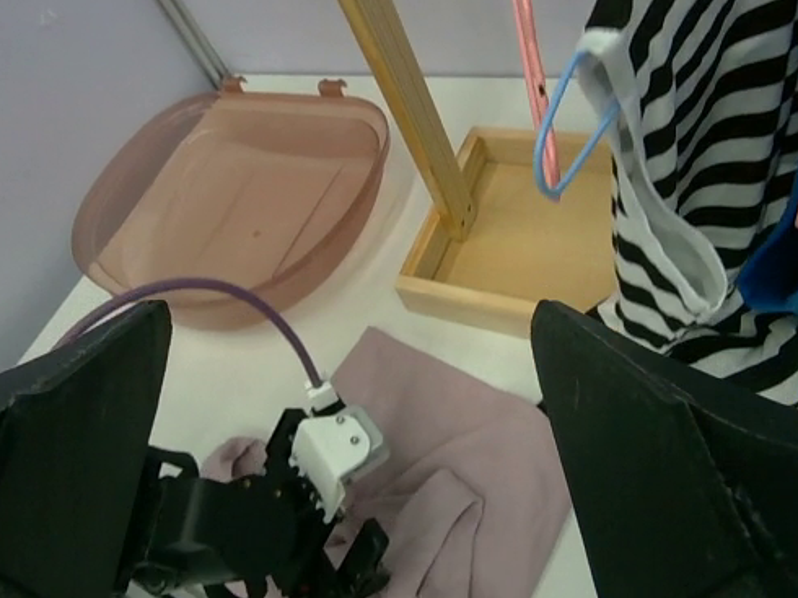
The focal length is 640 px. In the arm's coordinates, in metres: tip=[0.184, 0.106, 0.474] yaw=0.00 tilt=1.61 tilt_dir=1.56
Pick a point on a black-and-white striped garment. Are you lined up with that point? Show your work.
Black-and-white striped garment: pixel (702, 13)
Where the gripper would land if lowered straight down: below the image
Error right in the image ≈ 0.159 m
Error up in the image ≈ 0.227 m
Image right, in the arm's axes = (cos(yaw), sin(yaw)) = (cos(0.00), sin(0.00)) = (1.000, 0.000)
Image up, in the arm's axes = (-sin(yaw), cos(yaw)) = (0.000, 1.000)
Move = error right · image right + error up · image up = 0.159 · (1.000, 0.000) + 0.227 · (0.000, 1.000) = (0.159, 0.227) m
New position = tip + move = (0.184, 0.106) + (0.159, 0.227) = (0.343, 0.333) m
Length of the move = √(0.159² + 0.227²) = 0.277 m
Lined up (within 0.02 m)? 0.277 ≥ 0.02, so no
